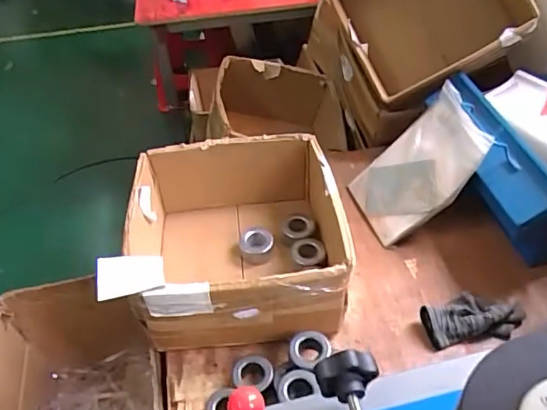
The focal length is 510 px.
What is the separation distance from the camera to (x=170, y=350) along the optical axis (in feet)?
2.630

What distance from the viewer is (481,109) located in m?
0.904

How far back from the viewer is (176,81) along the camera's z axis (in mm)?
2368

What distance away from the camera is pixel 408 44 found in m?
1.382

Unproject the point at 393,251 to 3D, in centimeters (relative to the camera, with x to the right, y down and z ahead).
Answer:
(22.7, 8.8, 95.7)

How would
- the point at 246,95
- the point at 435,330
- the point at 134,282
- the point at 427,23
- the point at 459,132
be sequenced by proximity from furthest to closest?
the point at 246,95 → the point at 427,23 → the point at 459,132 → the point at 435,330 → the point at 134,282

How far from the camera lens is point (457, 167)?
0.885 meters

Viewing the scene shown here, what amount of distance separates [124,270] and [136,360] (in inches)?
17.82

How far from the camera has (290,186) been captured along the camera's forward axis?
3.330 feet

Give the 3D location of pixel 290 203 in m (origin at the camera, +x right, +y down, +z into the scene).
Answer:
(0.034, -0.002, 1.040)

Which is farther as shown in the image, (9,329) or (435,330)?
(9,329)

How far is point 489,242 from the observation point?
91.0cm

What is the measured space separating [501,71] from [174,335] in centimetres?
92.3

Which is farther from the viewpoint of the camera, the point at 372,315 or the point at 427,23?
the point at 427,23

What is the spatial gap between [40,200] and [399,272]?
67.38 inches

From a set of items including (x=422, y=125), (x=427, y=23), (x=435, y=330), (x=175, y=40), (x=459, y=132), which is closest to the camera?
(x=435, y=330)

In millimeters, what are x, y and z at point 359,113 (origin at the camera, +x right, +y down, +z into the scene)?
(208, -224, 1233)

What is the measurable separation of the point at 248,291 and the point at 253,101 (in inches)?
34.36

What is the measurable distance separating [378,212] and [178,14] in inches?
42.78

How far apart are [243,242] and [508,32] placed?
0.616m

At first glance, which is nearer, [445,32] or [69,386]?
[69,386]

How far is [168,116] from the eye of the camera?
2.539 metres

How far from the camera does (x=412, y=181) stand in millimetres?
953
